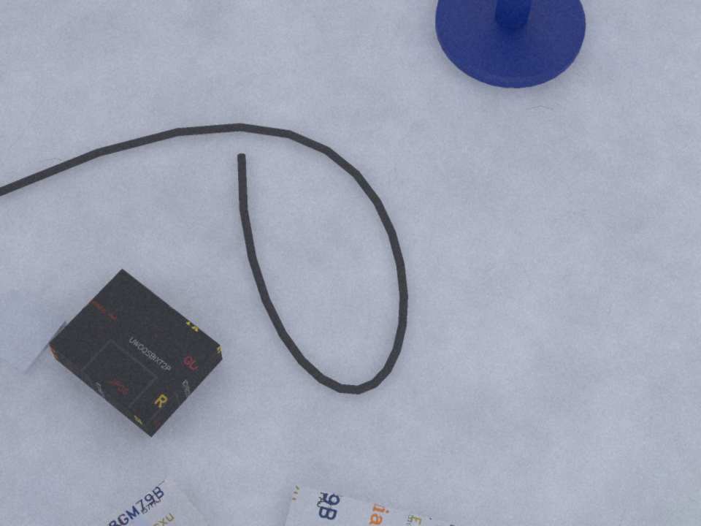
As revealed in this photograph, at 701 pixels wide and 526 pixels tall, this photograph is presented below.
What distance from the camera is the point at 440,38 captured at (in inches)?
42.17

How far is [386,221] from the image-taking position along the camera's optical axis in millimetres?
1005

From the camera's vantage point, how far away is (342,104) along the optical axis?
3.464 feet

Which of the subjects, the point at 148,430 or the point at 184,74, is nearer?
the point at 148,430

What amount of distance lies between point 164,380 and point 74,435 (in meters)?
0.078

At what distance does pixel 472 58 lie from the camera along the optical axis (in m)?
1.060

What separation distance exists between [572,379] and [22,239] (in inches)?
16.54

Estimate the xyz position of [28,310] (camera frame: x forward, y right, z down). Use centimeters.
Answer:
(96.9, -23.4, 3.5)

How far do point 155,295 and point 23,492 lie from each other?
0.535ft

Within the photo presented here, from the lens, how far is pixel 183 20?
3.566 ft

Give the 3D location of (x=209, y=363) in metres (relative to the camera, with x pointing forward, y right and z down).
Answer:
(0.942, -0.099, 0.071)

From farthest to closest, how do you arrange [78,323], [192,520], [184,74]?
[184,74]
[78,323]
[192,520]

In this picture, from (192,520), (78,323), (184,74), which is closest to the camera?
(192,520)

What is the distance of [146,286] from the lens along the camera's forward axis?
0.985 metres

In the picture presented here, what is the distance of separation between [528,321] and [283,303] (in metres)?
0.180

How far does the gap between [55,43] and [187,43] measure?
0.106 m

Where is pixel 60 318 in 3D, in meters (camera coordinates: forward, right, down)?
(0.966, -0.210, 0.041)

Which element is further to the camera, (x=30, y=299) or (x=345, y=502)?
(x=30, y=299)

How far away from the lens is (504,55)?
106.2 cm

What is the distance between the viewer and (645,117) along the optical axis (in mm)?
1056

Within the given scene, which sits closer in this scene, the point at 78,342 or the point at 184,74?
the point at 78,342

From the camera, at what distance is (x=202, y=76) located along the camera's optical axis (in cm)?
106.4

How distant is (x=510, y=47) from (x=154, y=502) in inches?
17.98
